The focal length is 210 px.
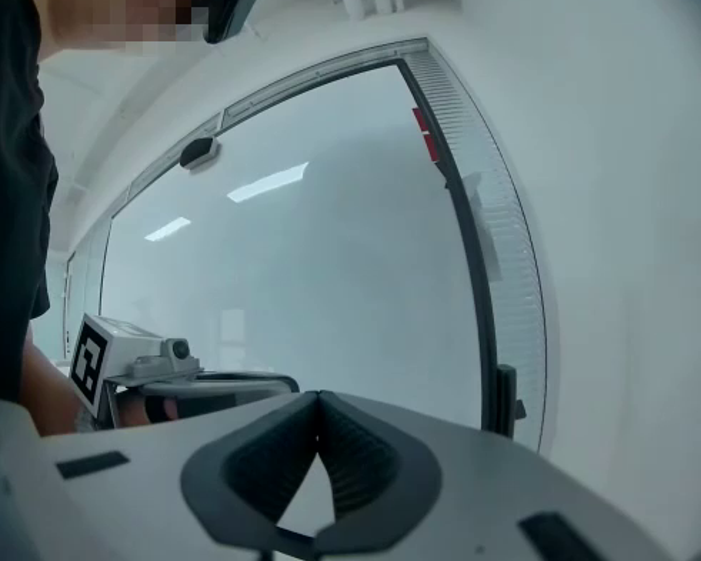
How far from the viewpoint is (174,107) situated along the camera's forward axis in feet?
3.817

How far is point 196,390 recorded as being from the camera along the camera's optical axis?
0.372ft

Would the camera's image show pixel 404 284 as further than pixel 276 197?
No

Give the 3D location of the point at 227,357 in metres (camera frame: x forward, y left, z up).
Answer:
(0.356, 0.231, -0.148)

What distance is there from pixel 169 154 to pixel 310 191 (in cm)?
152.5

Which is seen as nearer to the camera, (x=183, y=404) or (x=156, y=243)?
(x=183, y=404)

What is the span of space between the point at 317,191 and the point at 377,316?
0.229m

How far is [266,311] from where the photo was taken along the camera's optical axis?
34.7 centimetres

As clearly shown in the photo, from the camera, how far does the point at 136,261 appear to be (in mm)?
499

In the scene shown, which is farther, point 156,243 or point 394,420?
point 156,243

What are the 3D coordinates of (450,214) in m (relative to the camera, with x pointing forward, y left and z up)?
(0.294, -0.143, 0.092)

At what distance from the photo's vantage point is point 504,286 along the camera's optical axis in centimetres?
28.0

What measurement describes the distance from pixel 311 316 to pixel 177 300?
1.176 ft

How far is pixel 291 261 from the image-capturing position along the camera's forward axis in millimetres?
348

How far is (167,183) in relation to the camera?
49.9 centimetres

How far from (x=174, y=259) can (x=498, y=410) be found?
0.699 m

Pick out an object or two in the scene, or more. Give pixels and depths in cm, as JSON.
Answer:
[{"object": "black-framed whiteboard", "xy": [329, 251], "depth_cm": 33.4}]

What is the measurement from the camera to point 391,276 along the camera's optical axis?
0.305 metres
